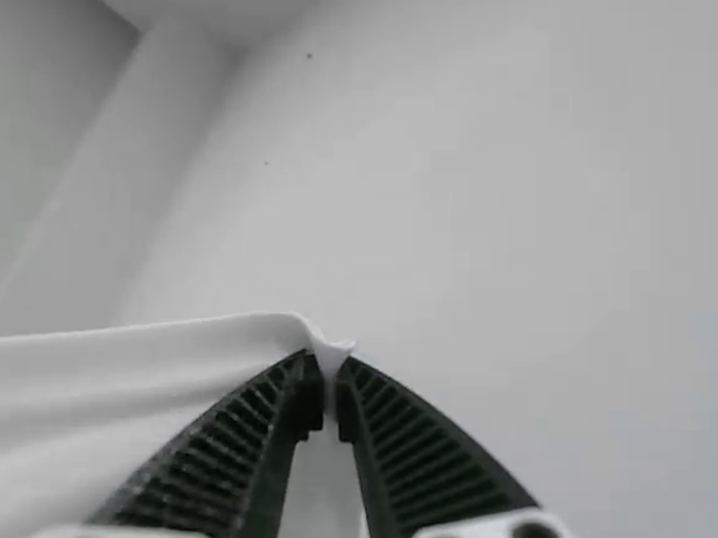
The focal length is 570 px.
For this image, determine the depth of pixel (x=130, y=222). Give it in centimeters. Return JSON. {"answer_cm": 56.9}
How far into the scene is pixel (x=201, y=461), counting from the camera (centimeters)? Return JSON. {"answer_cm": 9.0}
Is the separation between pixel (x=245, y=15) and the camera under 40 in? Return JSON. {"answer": true}
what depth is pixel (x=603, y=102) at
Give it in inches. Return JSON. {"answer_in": 9.5}
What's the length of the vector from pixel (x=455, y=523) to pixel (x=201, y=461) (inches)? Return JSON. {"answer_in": 1.6}
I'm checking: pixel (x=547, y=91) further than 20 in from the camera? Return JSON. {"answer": false}
